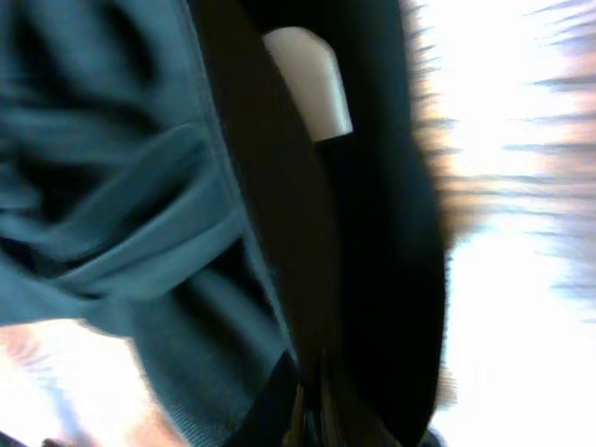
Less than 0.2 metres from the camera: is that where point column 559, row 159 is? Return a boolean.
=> True
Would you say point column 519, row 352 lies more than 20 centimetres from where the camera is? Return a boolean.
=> False
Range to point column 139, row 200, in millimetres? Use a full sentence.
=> The estimated depth of point column 139, row 200 from the camera is 209 millimetres.
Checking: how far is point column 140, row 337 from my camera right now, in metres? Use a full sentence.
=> From the lens, point column 140, row 337 is about 0.255 metres away.
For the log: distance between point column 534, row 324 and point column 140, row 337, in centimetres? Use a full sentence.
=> distance from point column 534, row 324 to point column 140, row 337 is roughly 21.8 centimetres
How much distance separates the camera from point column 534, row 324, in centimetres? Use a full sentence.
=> Point column 534, row 324 sits 14.1 centimetres from the camera.
